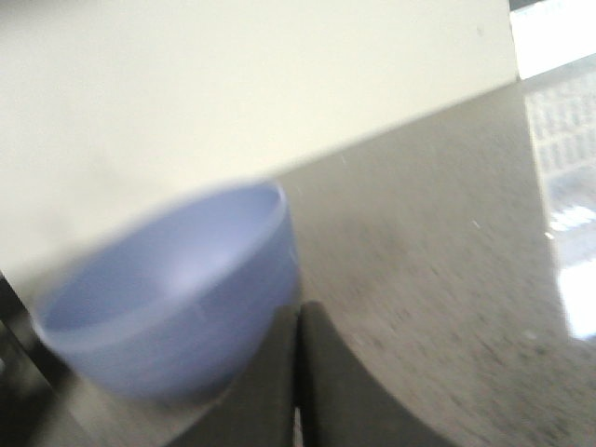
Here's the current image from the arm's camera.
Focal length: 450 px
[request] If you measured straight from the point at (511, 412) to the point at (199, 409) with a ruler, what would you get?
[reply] Roughly 155 millimeters
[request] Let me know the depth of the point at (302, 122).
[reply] Roughly 555 millimeters
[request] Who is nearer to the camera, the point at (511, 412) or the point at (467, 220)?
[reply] The point at (511, 412)
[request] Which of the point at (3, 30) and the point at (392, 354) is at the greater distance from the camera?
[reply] The point at (3, 30)
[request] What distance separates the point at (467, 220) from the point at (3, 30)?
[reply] Roughly 524 millimeters
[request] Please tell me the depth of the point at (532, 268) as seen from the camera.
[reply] Roughly 244 millimeters
